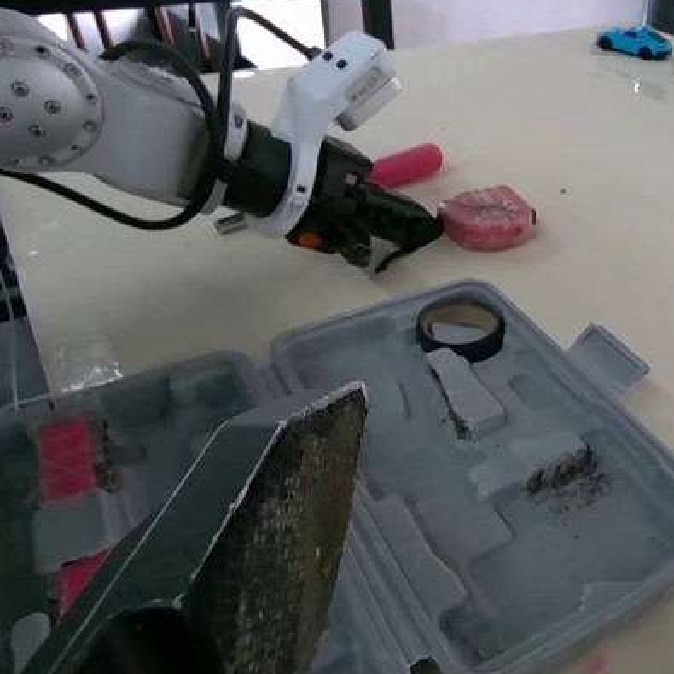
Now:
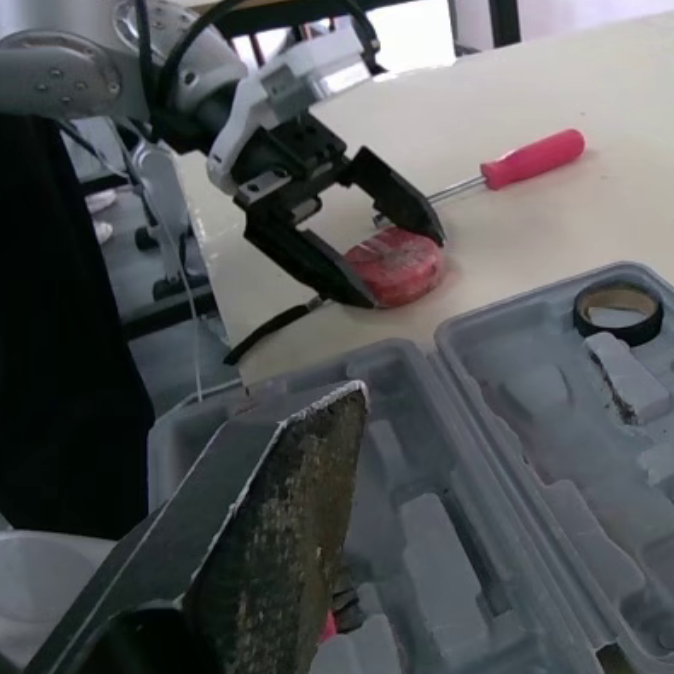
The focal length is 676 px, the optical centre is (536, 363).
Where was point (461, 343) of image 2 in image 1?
[299, 356]
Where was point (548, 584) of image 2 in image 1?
[367, 601]
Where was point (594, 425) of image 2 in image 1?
[428, 440]
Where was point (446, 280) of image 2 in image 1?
[286, 290]
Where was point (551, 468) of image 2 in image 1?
[382, 483]
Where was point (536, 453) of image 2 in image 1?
[368, 468]
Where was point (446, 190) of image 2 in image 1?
hidden
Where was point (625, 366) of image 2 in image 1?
[463, 381]
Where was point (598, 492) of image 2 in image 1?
[427, 507]
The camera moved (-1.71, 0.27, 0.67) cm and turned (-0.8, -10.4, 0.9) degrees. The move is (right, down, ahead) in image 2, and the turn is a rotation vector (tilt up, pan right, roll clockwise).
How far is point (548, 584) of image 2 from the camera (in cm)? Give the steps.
Same point in image 1: (367, 601)
Lens distortion: small
Corrected for the turn = (367, 601) rotated by (0.8, 10.4, -0.9) degrees = (497, 586)
Disparity in x = 497 − 548 = -51 px
Pixels from centre = 497 − 536 = -39 px
Depth = (focal length × move right − pixels from centre × move ahead) ÷ disparity = (676 × (-1.71) − (-39) × 0.67) ÷ (-51) = (-1155.96 − (-26.13)) ÷ (-51) = -1129.83 ÷ (-51) = 22.2 cm
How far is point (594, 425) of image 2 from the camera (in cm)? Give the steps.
Same point in image 1: (428, 440)
Lens distortion: small
Corrected for the turn = (428, 440) rotated by (0.8, 10.4, -0.9) degrees = (553, 430)
Disparity in x = 553 − 594 = -41 px
Pixels from centre = 553 − 536 = 17 px
Depth = (focal length × move right − pixels from centre × move ahead) ÷ disparity = (676 × (-1.71) − 17 × 0.67) ÷ (-41) = (-1155.96 − 11.39) ÷ (-41) = -1167.35 ÷ (-41) = 28.5 cm
